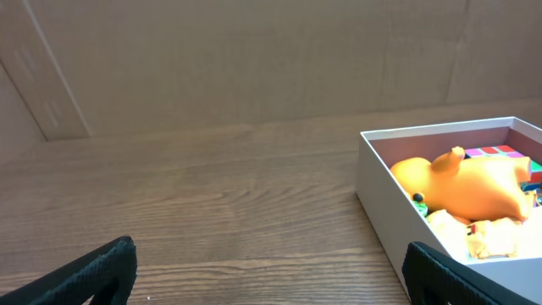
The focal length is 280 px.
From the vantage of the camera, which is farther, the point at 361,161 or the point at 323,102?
the point at 323,102

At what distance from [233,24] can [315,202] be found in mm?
361

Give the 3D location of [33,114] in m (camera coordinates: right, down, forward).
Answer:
(-0.525, -0.085, 0.600)

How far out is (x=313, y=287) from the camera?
261mm

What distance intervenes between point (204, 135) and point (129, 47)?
221 millimetres

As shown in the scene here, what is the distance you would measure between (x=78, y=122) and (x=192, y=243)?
0.477 meters

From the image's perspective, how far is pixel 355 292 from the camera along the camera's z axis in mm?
253

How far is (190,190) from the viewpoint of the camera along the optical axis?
41.7 centimetres

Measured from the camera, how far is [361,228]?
319 mm

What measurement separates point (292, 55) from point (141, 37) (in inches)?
11.44

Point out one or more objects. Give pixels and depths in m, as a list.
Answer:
- container [383, 203]: 0.281 m
- orange toy [466, 186]: 0.267 m

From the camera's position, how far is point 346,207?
353 mm

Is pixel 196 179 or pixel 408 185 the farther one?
pixel 196 179

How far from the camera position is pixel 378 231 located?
0.303 metres

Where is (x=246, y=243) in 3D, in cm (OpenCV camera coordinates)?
(-2.9, 10.4, 31.6)

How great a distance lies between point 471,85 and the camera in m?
0.576

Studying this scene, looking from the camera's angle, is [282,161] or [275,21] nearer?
[282,161]

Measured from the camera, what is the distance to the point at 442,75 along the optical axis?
1.853 ft
